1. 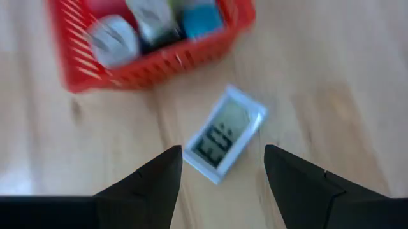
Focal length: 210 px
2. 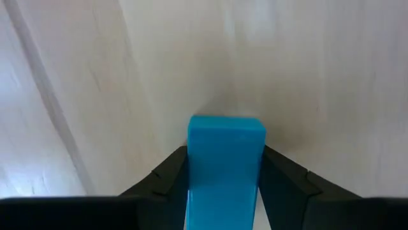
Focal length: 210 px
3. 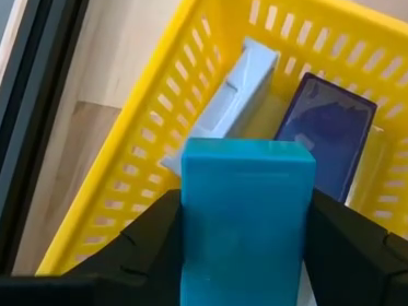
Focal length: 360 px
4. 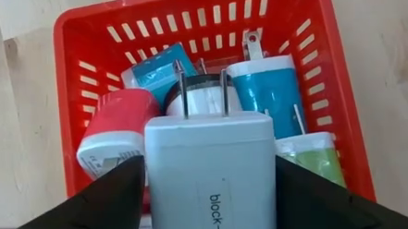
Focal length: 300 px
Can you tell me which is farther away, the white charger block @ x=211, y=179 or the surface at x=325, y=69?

It's the surface at x=325, y=69.

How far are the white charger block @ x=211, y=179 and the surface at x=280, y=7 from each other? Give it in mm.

Straight line: 85mm.

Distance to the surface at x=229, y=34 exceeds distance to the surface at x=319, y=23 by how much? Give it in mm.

Looks like 26mm.

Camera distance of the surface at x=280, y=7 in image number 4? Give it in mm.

It's about 132mm away.

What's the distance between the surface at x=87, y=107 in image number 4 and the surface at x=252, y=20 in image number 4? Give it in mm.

Roughly 84mm in a straight line.

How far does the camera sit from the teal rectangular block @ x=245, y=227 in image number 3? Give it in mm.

It's 91mm away.

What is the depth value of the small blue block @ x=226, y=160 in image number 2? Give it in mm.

Close to 88mm.

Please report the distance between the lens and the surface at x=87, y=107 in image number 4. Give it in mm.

Around 130mm.

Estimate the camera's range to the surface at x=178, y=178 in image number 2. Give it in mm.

About 72mm.

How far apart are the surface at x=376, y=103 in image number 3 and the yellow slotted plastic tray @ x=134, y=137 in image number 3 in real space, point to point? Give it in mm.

Around 99mm, point to point.

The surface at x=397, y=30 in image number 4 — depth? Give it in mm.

About 163mm from the camera.

